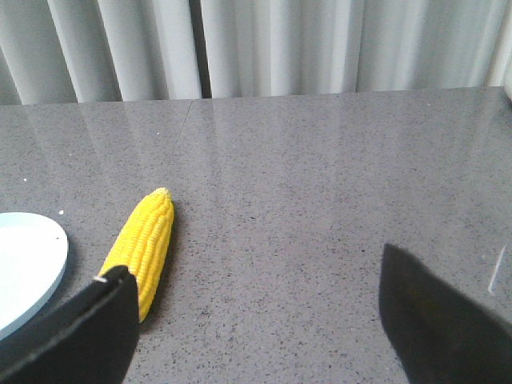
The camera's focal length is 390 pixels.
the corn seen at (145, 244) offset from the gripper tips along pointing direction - 21.9 cm
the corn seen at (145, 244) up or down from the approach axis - Down
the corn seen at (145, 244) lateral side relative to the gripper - Left
